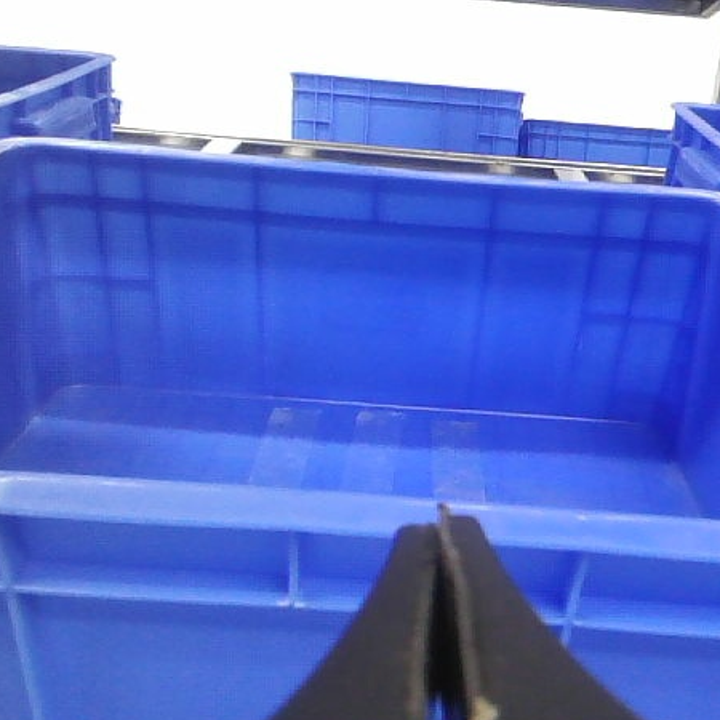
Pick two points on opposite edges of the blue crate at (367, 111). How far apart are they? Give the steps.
Real span: about 32.7 cm
Edges: (294, 105), (518, 124)
Apparent span = sqrt((518 - 294)^2 + (124 - 105)^2) = 225 px
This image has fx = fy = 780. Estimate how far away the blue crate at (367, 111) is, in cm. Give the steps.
Distance from the camera = focal length * real span / apparent span = 780 * 32.7 / 225 = 113.4 cm
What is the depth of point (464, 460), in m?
0.45
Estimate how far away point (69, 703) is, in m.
0.21
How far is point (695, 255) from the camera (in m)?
0.45
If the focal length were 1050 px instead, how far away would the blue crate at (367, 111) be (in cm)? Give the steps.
Distance from the camera = focal length * real span / apparent span = 1050 * 32.7 / 225 = 152.6 cm
